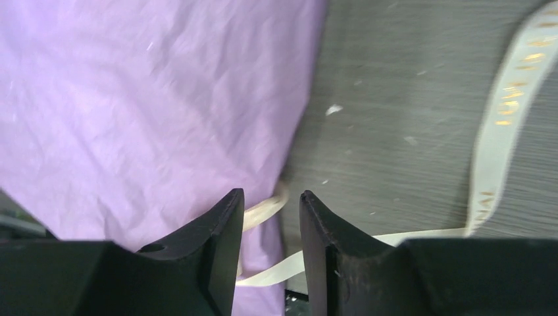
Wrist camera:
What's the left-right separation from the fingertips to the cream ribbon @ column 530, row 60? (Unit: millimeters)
Best guess: 166 mm to the right.
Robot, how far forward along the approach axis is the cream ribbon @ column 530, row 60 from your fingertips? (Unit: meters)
Estimated 0.083 m.
